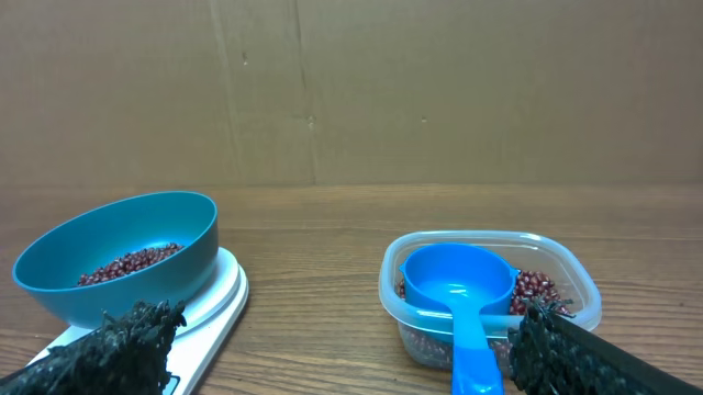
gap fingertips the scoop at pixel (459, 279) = 25.7 cm
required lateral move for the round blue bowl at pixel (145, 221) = Left
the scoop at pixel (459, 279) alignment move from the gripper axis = Right by 10.1 cm / down by 13.5 cm
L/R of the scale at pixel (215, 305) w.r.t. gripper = Left
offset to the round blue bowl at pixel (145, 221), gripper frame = Left by 23.3 cm / down by 12.2 cm / forward by 28.1 cm
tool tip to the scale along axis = 18.4 cm
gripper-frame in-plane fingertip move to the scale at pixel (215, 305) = Left by 12.4 cm / down by 15.8 cm
